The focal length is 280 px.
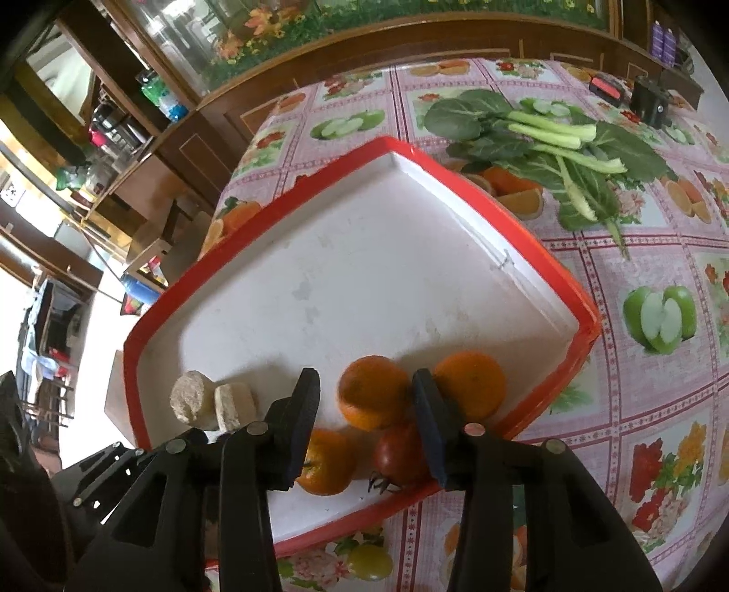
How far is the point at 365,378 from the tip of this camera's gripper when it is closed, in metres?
0.011

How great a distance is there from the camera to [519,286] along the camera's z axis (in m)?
0.147

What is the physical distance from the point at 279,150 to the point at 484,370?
11.87 inches

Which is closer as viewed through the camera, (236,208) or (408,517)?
(408,517)

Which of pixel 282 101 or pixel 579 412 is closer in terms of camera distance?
pixel 579 412

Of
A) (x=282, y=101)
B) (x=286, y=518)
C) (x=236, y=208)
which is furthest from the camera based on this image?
(x=282, y=101)

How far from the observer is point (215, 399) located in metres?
0.142

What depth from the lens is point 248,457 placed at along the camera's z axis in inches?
2.51

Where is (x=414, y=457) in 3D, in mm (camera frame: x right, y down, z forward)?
(23, 66, 106)

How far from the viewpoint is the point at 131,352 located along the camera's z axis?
0.617ft

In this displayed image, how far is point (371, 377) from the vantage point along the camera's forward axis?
0.389 ft

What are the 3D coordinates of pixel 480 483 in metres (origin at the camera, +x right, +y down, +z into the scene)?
(0.028, 0.043, 0.052)

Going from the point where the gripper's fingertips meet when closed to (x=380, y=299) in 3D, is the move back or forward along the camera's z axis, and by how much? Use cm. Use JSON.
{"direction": "forward", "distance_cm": 3.8}

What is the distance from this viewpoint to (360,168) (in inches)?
7.97

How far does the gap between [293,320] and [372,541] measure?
0.147 meters

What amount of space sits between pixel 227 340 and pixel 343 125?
0.249m

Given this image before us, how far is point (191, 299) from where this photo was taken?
20.4cm

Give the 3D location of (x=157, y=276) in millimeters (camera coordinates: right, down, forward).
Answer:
(-1104, -147, 1218)

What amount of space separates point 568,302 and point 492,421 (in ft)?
0.243

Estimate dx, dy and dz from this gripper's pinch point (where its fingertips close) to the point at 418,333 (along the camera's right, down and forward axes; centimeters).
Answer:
(3.0, -2.0, 2.4)

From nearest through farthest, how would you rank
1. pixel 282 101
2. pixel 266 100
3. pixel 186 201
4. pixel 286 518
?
pixel 286 518, pixel 282 101, pixel 266 100, pixel 186 201

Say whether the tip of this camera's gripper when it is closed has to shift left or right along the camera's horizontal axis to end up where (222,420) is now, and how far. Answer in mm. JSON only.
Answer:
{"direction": "left", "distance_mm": 81}

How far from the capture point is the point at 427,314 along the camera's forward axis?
6.14 inches

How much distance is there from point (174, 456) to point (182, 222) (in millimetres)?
1308

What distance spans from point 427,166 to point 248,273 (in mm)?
154

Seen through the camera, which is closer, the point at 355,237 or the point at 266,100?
the point at 355,237

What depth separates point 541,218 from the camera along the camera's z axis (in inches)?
6.29
